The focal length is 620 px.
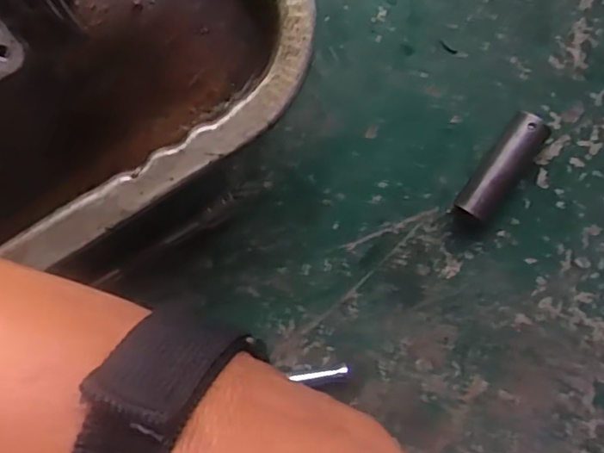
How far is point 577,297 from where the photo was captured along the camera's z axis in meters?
0.465

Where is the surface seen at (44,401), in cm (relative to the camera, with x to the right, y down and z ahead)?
(-5.7, 3.9, 13.9)

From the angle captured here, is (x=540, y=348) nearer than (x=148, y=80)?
No

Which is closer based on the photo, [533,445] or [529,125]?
[529,125]

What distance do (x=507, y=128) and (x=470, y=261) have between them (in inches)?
3.88

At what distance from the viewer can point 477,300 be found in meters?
0.460

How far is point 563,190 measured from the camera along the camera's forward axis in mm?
452

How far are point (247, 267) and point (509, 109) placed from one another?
21.7 cm

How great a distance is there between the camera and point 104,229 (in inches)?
13.12

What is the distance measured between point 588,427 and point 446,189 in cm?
21.7

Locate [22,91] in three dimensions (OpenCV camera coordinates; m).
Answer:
(-0.177, -0.086, 0.395)

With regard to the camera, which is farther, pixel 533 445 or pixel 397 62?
pixel 533 445

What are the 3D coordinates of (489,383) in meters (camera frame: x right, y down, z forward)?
(0.142, 0.119, 0.470)

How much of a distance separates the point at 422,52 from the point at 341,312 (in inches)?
7.64

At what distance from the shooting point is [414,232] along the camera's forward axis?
45.1 centimetres

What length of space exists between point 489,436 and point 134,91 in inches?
14.25

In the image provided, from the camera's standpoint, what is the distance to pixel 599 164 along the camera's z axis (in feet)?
1.474

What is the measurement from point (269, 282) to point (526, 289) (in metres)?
0.190

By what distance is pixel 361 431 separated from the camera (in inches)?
6.27

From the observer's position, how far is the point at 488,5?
0.433m

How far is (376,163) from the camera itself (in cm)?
44.6
